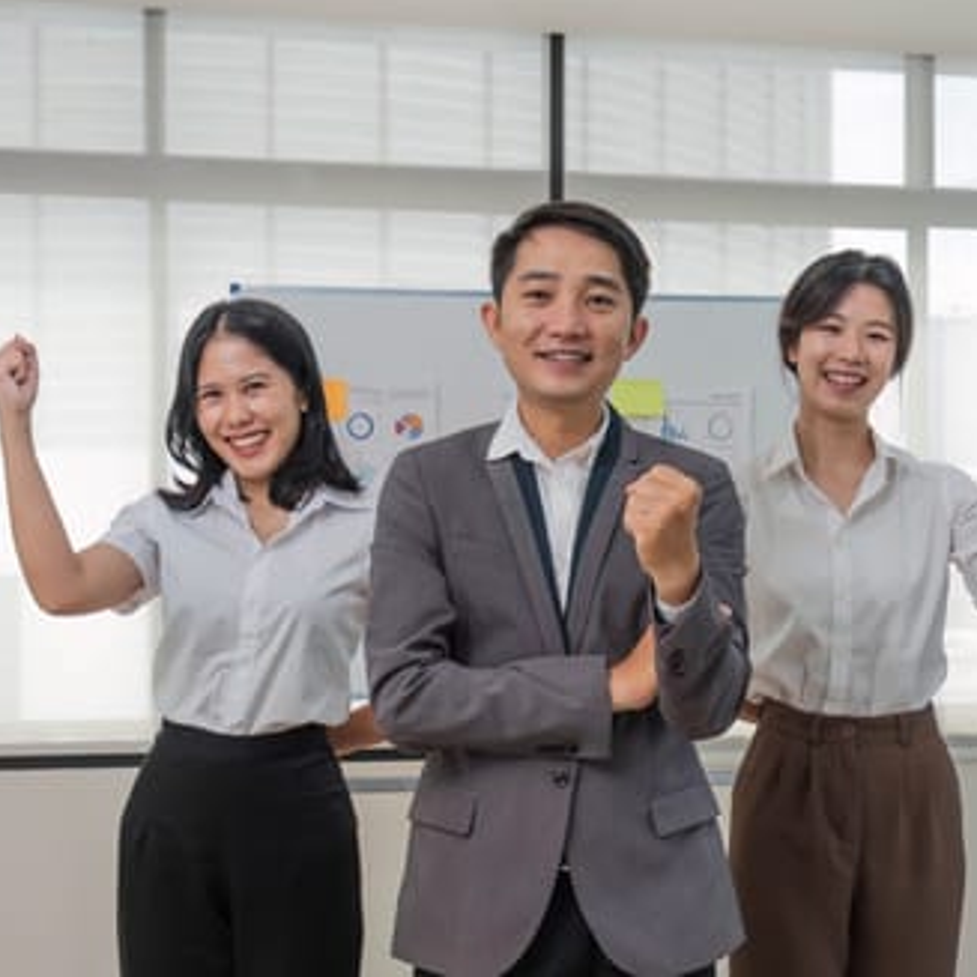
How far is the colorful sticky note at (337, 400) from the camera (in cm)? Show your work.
Opposite edges: (336, 377), (336, 423)
Physical span: about 12.2 cm
Span in the image = 423 - 377 = 46 px
Focal length: about 1290 px
Depth = focal length * physical span / span in the image = 1290 * 12.2 / 46 = 342.1 cm
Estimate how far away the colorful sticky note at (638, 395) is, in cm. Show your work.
Opposite edges: (610, 397), (665, 398)
Physical span: about 15.2 cm
Span in the image = sqrt((665 - 610)^2 + (398 - 397)^2) = 55 px
Depth = focal length * physical span / span in the image = 1290 * 15.2 / 55 = 356.5 cm
